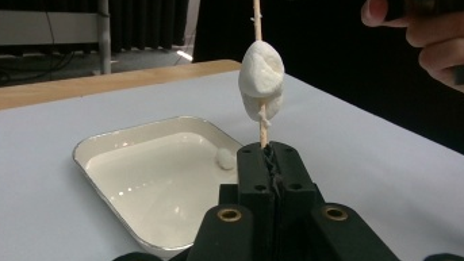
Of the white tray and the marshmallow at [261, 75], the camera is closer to the marshmallow.
